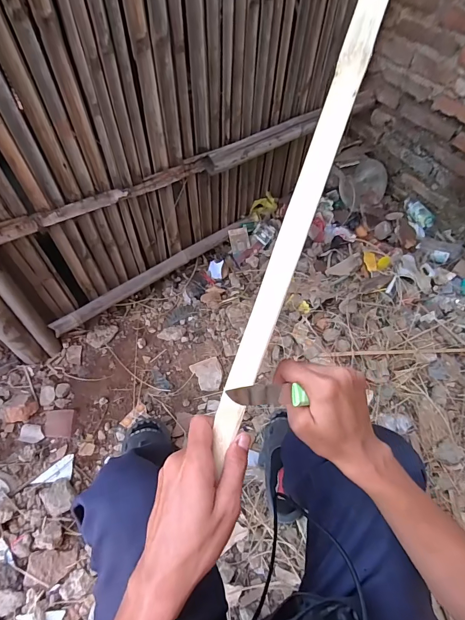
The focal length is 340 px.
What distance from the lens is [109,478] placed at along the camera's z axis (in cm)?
40.0

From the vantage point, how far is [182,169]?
1.097m

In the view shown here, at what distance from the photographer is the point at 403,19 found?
135.8cm

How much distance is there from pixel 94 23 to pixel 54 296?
0.656m

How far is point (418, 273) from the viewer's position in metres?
1.338

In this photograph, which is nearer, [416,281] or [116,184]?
[116,184]

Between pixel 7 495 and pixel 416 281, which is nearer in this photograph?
pixel 7 495

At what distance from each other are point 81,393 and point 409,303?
1189 mm

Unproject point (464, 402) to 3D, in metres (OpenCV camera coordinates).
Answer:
(0.746, 0.306, 1.089)

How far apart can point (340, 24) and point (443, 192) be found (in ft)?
2.301

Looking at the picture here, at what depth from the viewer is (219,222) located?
1.387 m

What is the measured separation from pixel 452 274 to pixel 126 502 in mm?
1432

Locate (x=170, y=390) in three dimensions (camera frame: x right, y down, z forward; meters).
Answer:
(-0.201, 0.267, 1.074)

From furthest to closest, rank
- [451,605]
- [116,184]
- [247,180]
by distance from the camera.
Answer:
[247,180], [116,184], [451,605]

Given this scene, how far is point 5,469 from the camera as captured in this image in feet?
2.959

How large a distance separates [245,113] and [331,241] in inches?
22.09

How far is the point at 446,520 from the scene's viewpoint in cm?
33.7

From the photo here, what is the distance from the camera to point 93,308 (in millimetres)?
1119

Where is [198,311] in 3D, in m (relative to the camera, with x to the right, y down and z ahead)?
(-0.124, 0.016, 1.263)

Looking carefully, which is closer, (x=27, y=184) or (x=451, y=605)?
(x=451, y=605)

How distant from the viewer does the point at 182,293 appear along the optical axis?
1.304 metres

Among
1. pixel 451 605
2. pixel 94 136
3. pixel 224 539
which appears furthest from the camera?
pixel 94 136

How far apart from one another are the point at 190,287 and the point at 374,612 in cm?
109.6
